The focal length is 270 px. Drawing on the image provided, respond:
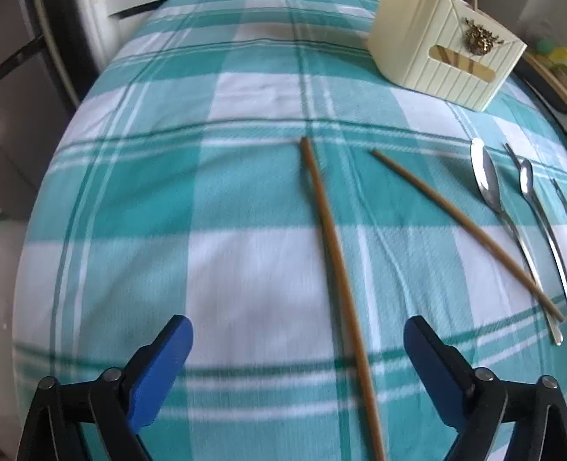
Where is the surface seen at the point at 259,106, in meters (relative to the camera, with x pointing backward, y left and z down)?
(-0.206, 0.021, -0.104)

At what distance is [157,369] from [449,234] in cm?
19.0

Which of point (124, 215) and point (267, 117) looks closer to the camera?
point (124, 215)

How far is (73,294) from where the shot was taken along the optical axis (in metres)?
0.126

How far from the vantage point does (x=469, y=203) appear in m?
0.179

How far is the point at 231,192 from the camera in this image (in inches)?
6.51

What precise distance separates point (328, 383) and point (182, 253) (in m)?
0.107

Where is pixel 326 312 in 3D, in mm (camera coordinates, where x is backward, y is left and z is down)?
(-135, -23, 44)

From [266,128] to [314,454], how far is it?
0.703 feet

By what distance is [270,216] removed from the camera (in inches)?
6.26

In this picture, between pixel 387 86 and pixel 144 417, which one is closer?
pixel 144 417

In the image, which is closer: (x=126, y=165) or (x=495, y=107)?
(x=126, y=165)

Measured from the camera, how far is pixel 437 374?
70 millimetres

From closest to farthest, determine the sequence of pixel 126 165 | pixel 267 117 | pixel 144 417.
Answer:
pixel 144 417, pixel 126 165, pixel 267 117

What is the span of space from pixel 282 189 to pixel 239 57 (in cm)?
19.0

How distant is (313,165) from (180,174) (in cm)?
9.1

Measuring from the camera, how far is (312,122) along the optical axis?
20.0cm

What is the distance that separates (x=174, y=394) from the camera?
110 millimetres

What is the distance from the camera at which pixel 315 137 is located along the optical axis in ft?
0.631

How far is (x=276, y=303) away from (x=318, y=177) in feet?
0.283

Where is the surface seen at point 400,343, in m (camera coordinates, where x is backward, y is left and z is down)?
(-0.128, -0.065, 0.063)

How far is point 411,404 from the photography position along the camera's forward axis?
0.112 meters

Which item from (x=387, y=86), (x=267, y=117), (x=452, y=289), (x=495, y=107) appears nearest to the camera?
(x=452, y=289)
